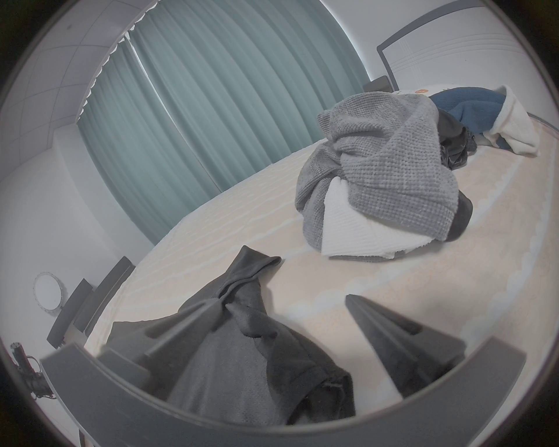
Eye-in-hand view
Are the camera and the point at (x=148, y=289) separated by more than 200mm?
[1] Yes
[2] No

1

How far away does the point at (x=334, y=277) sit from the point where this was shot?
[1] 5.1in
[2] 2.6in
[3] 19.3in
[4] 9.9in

1

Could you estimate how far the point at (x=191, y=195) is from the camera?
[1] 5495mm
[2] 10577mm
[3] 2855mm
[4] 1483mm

4

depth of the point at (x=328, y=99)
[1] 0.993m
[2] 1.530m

1

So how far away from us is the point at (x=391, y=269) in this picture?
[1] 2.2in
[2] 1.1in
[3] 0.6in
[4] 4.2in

4

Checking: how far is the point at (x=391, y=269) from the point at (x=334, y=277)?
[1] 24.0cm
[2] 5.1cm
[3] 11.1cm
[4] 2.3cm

2

